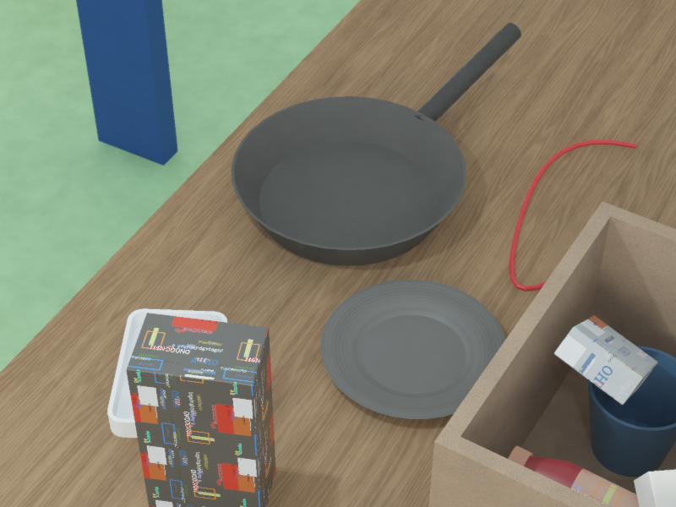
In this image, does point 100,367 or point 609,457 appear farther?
point 100,367

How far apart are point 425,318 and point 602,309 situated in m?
0.17

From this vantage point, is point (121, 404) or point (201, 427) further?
point (121, 404)

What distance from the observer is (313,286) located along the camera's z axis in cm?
128.6

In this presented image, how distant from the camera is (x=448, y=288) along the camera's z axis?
4.146 feet

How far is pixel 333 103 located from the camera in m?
1.43

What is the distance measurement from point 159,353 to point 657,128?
0.72 m

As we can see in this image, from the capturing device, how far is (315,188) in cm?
138.3

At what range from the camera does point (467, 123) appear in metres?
1.47

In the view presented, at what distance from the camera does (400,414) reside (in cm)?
115.4

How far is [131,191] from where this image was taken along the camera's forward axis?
2.73 meters

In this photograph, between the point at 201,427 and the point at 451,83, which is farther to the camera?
the point at 451,83

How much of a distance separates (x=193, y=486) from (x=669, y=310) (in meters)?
0.43

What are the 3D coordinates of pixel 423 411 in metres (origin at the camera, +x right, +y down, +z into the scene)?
(0.075, 0.139, 1.158)

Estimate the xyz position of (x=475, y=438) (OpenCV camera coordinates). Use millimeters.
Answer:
(103, 138, 983)

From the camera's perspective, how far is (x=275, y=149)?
140.7 centimetres

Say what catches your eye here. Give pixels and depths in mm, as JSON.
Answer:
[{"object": "plate", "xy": [409, 347], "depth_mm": 1223}, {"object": "pan", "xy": [357, 171], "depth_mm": 1403}]

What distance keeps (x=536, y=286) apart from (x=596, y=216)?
0.606 feet
